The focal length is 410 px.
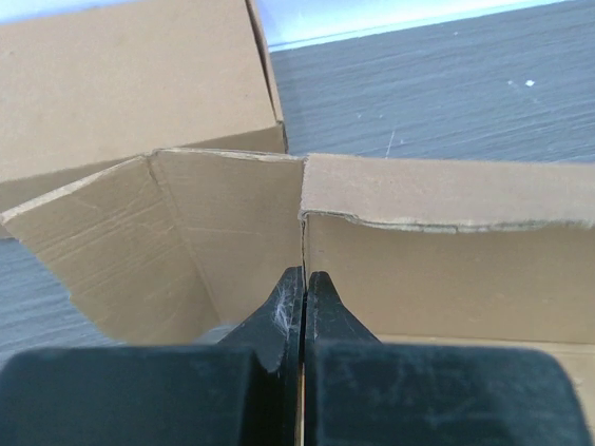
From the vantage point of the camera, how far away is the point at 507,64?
422mm

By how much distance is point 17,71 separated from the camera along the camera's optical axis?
1.168ft

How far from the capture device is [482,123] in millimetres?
388

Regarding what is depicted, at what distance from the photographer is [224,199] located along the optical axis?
0.628 ft

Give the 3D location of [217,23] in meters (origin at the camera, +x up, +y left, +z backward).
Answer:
(0.180, 0.072, -0.374)

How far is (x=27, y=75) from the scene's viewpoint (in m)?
0.353

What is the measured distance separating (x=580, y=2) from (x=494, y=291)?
1.407ft

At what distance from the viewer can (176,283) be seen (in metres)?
0.233

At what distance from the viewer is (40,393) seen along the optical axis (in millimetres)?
33

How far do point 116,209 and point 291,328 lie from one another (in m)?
0.117

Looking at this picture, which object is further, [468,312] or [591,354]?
[591,354]

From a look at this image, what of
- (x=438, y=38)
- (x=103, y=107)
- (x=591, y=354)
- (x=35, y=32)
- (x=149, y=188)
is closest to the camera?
(x=149, y=188)

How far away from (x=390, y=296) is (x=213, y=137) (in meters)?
0.177

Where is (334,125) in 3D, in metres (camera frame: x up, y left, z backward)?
(0.092, -0.036, -0.394)

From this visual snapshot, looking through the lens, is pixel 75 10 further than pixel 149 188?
Yes

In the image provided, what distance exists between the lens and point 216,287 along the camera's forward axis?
258 millimetres

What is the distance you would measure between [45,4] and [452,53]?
399 millimetres

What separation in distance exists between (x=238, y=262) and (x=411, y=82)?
0.942ft

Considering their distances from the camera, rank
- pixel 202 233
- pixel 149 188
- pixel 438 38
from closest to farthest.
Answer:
1. pixel 149 188
2. pixel 202 233
3. pixel 438 38

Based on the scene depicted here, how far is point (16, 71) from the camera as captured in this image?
356 millimetres

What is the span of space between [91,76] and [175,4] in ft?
0.354

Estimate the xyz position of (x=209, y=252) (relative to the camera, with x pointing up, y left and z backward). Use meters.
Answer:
(-0.016, 0.048, -0.227)

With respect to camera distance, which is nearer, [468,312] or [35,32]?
[468,312]
